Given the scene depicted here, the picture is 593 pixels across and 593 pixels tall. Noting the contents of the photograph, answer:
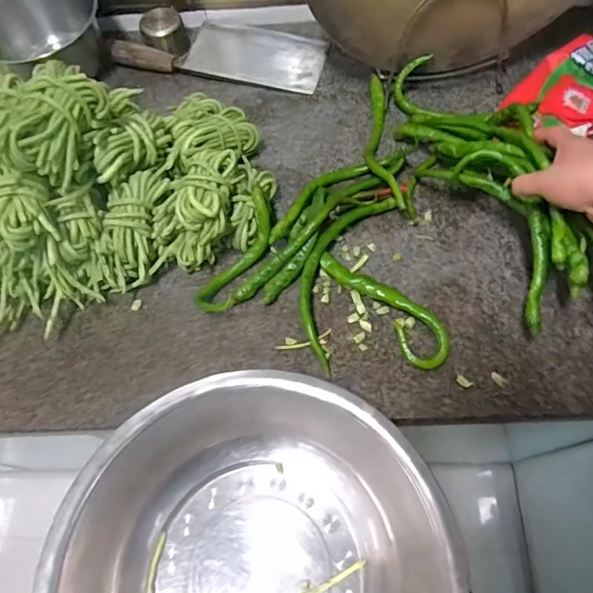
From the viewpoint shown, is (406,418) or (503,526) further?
(503,526)

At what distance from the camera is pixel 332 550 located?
44.3cm

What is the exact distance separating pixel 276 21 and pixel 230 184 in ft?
1.165

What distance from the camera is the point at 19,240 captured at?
1.465 feet

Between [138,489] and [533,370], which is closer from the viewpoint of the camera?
[138,489]

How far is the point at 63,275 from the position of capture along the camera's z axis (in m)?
0.497

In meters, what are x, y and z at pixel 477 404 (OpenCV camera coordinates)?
(0.181, 0.108, 0.474)

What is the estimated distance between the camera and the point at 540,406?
0.477m

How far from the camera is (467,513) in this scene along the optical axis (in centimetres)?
112.7

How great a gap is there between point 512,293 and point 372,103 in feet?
1.014

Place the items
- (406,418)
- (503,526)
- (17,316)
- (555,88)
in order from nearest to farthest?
(406,418), (17,316), (555,88), (503,526)

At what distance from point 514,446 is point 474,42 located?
0.918 meters

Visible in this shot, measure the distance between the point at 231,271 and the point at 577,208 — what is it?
34.3 centimetres

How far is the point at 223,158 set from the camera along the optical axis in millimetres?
510

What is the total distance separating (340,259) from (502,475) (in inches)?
34.68

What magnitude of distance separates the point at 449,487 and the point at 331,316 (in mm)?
863

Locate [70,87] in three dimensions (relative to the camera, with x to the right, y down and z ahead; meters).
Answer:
(-0.208, -0.193, 0.437)

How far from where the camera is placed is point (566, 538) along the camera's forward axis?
875 mm

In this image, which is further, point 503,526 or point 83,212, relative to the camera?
point 503,526

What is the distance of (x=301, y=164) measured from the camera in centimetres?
61.3

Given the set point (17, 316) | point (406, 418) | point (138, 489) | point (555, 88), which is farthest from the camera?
point (555, 88)

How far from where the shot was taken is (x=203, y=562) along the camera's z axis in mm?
445

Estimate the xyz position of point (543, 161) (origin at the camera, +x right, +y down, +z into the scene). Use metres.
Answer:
(0.237, -0.129, 0.455)
